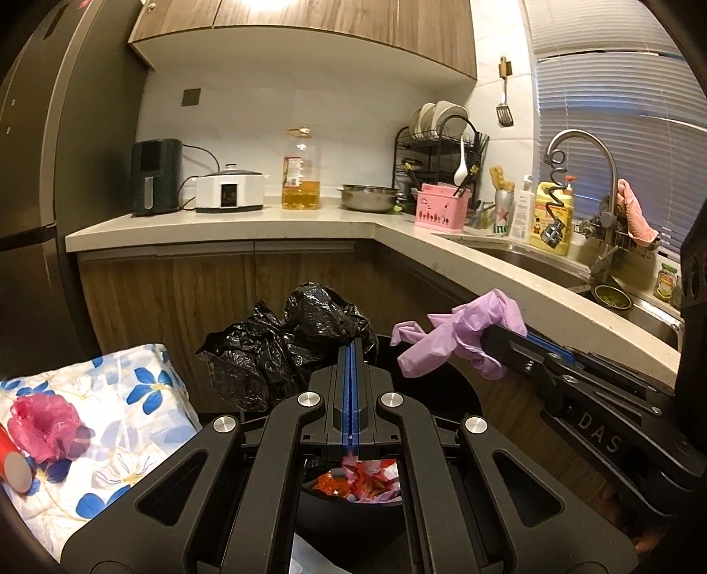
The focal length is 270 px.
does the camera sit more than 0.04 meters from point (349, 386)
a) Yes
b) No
a
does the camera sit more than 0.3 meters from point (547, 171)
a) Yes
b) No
a
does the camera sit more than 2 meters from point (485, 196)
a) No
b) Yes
a
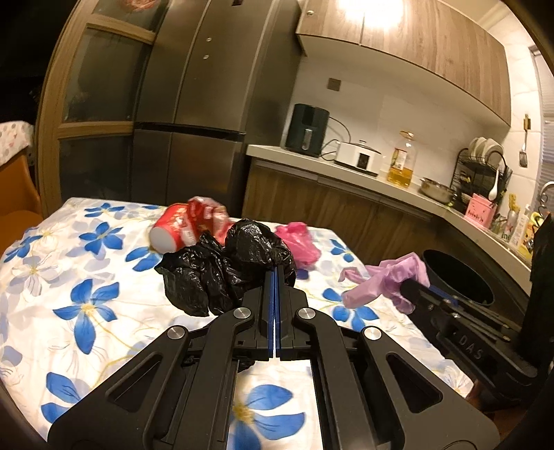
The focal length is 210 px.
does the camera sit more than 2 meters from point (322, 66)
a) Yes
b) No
b
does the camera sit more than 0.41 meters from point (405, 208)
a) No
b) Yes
b
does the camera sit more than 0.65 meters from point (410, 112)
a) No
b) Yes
b
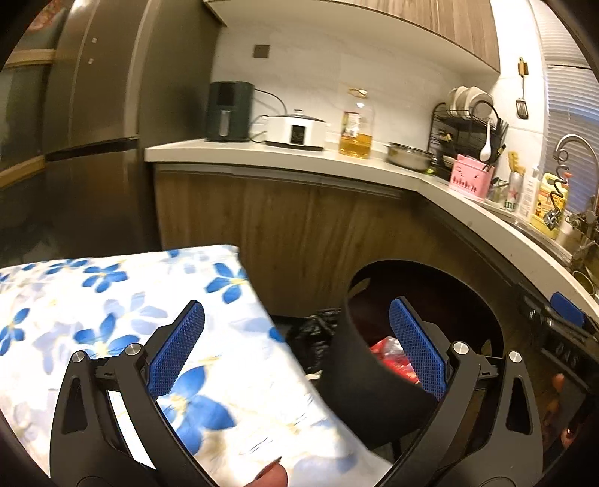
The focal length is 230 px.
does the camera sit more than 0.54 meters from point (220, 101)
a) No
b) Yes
b
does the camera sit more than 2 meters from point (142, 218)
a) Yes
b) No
b
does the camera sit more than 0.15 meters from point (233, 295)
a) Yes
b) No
a
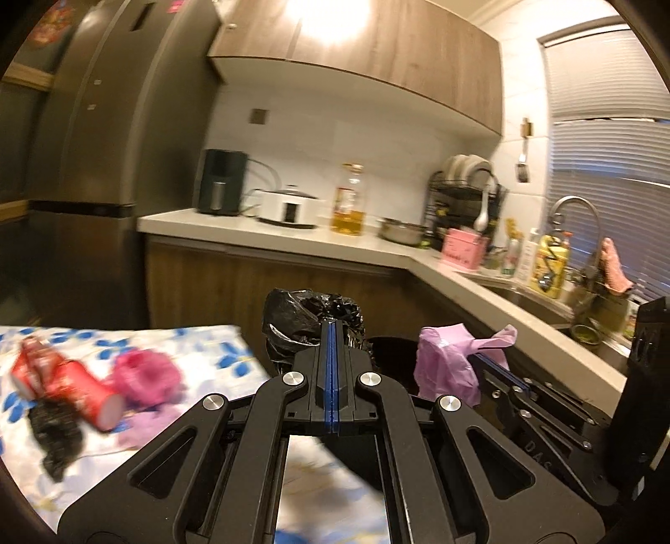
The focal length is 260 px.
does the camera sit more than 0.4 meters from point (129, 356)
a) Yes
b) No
b
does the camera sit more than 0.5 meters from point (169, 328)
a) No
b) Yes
b
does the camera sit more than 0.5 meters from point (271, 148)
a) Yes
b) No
a
